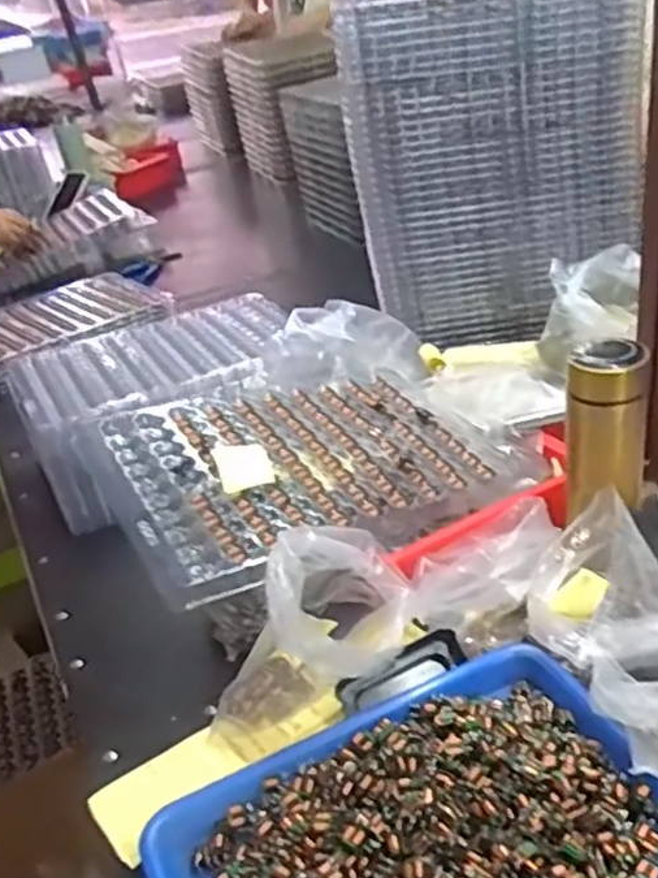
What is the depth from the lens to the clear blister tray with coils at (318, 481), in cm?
78.4
